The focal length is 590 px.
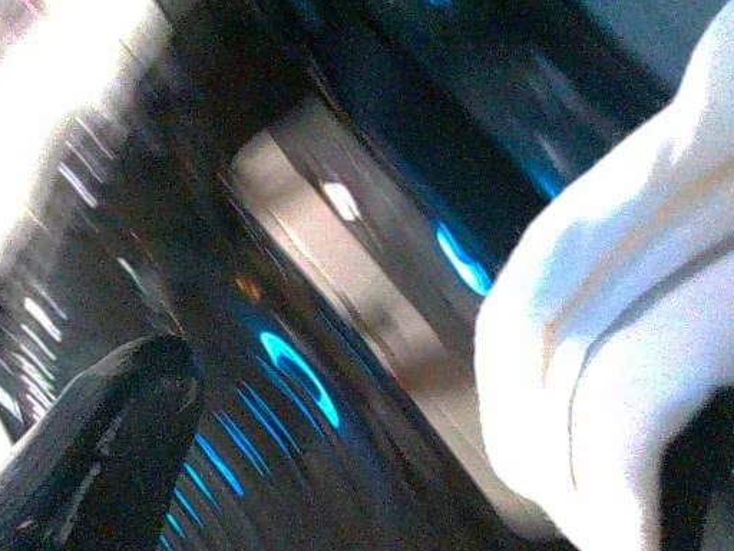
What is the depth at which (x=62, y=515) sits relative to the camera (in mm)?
59

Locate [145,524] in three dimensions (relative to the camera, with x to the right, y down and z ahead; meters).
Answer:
(-0.030, 0.034, 0.078)

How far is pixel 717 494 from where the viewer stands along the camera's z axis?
0.068 meters

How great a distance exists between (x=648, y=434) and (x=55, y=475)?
0.071 metres

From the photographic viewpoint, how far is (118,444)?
2.72 inches

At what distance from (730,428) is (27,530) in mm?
78

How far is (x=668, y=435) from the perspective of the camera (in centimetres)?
7.3

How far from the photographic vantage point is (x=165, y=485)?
85mm

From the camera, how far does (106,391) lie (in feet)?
0.235

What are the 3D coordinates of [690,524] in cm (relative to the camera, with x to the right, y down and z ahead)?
(4.0, 3.1, 7.2)

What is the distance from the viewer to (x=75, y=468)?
6.2 centimetres

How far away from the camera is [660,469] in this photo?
7.5 centimetres

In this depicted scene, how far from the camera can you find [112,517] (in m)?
0.068

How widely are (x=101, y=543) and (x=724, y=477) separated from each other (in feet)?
0.237

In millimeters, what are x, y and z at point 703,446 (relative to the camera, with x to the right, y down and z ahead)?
(41, 21, 72)
